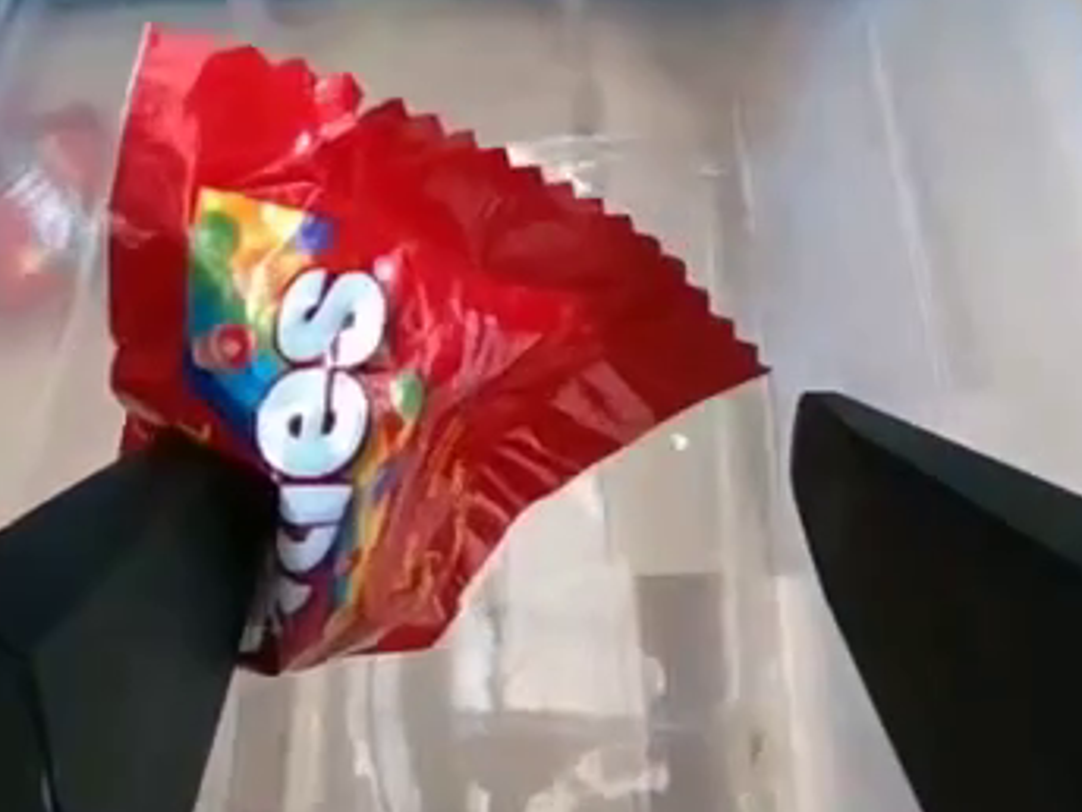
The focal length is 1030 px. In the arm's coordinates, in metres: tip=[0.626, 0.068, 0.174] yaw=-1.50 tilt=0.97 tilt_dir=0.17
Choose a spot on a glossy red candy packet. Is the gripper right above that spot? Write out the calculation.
Glossy red candy packet: pixel (416, 328)
Spot straight below the gripper: (585, 730)
Offset right in the picture ≈ -0.011 m
Offset up in the picture ≈ 0.002 m
Picture right, in the arm's axes = (cos(yaw), sin(yaw)) = (cos(-1.50), sin(-1.50)) = (0.071, -0.997)
Picture up, in the arm's axes = (-sin(yaw), cos(yaw)) = (0.997, 0.071)
Move = offset right · picture right + offset up · picture up = -0.011 · (0.071, -0.997) + 0.002 · (0.997, 0.071) = (0.001, 0.011) m
New position = tip + move = (0.626, 0.068) + (0.001, 0.011) = (0.627, 0.079) m
Distance to move = √(0.001² + 0.011²) = 0.011 m
Lined up (within 0.02 m)? 0.011 < 0.02, so yes
